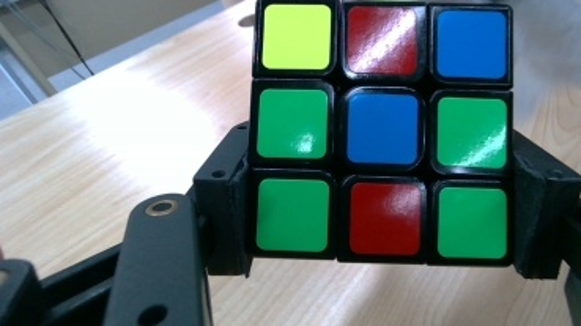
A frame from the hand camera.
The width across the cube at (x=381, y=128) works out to six centimetres.
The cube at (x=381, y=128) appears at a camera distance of eight centimetres.
